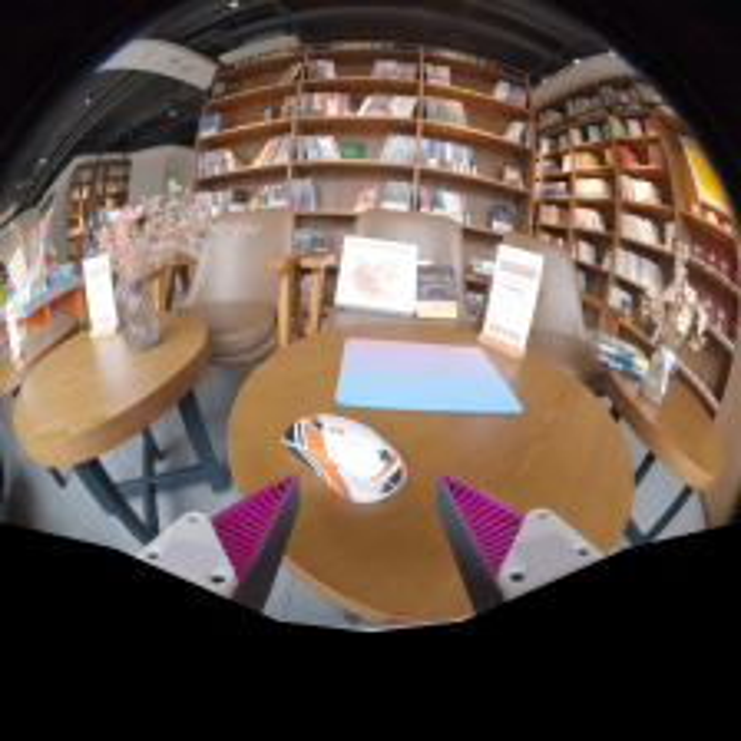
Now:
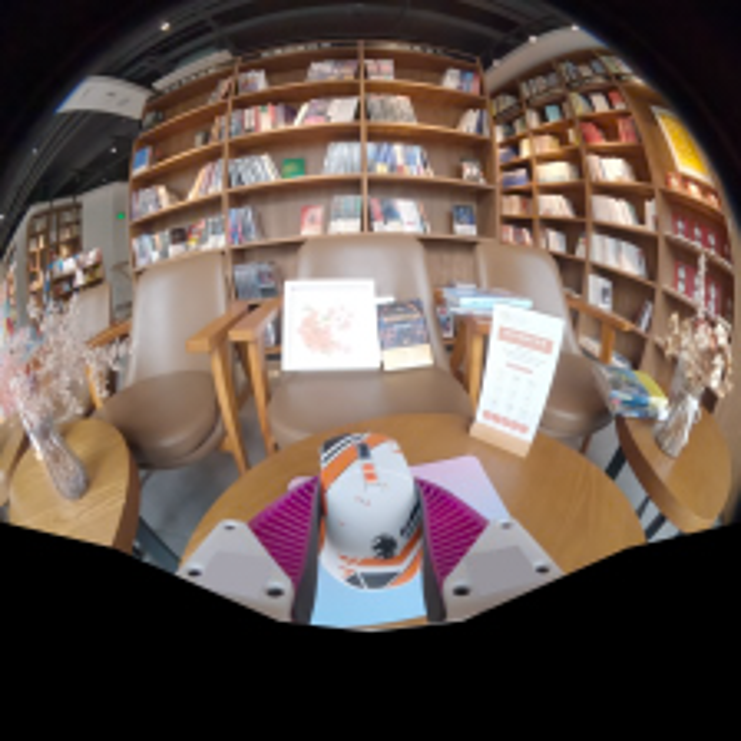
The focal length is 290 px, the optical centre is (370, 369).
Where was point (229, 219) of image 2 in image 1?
[291, 188]
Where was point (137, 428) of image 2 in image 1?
hidden
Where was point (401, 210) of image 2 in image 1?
[446, 201]
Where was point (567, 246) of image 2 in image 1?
[595, 258]
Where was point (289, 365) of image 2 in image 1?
[341, 300]
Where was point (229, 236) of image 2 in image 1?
[290, 203]
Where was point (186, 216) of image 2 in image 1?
[250, 180]
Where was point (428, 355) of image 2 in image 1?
[454, 310]
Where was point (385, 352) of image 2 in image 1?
[420, 302]
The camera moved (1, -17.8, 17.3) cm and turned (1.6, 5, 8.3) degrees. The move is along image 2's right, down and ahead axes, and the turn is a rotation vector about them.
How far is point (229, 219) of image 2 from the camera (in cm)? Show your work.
In image 1: (291, 188)
Lens distortion: too large to triangulate
Estimated depth ≈ 144.2 cm
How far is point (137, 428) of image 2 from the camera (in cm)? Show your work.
In image 1: hidden, so can't triangulate
Estimated depth ≈ 56.4 cm
